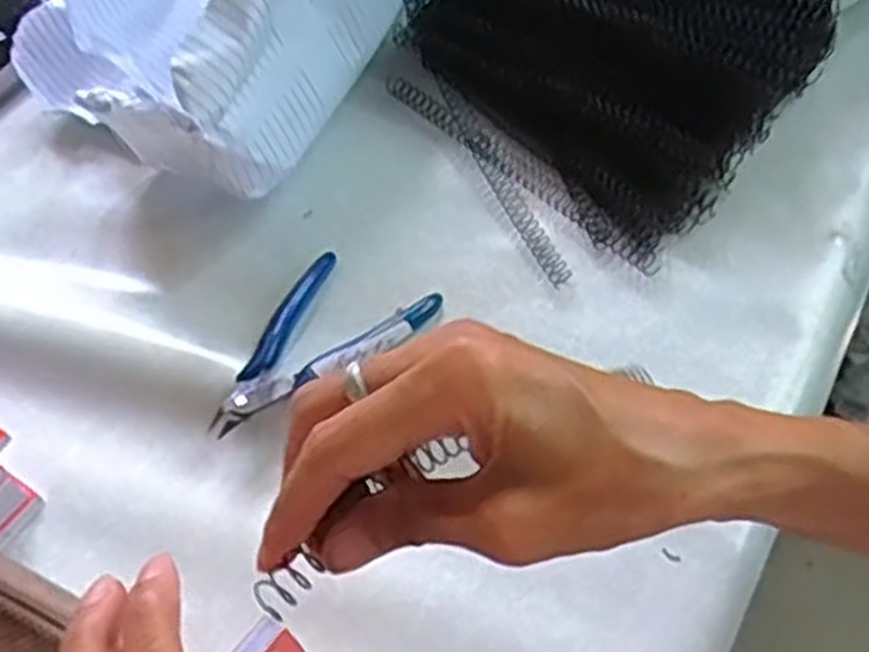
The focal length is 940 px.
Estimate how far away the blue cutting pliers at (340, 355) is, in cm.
46.1
